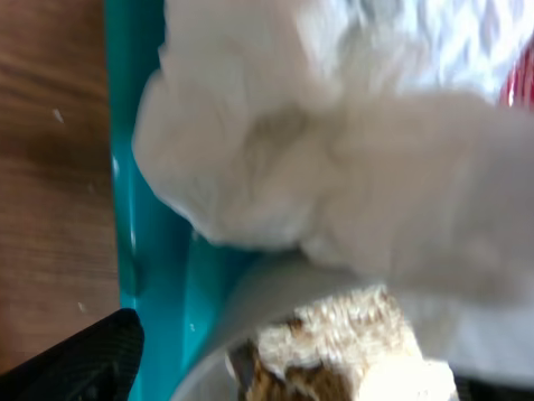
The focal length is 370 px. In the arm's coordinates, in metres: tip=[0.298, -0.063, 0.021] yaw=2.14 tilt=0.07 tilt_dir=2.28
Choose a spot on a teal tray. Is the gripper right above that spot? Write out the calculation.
Teal tray: pixel (180, 272)
Going straight down, the gripper lands at: (292, 306)
Error right in the image ~ -0.035 m
Error up in the image ~ 0.000 m
Image right, in the arm's axes = (cos(yaw), sin(yaw)) = (cos(2.14), sin(2.14)) = (-0.539, 0.842)
Image up, in the arm's axes = (-sin(yaw), cos(yaw)) = (-0.842, -0.539)
Move = error right * image right + error up * image up = -0.035 * (-0.539, 0.842) + 0.000 * (-0.842, -0.539) = (0.019, -0.029) m
Goal = tip + move = (0.298, -0.063) + (0.019, -0.029) = (0.317, -0.092) m
Distance to move = sqrt(0.019**2 + (-0.029)**2) = 0.035 m
Lined up (within 0.02 m)? 0.035 >= 0.02, so no
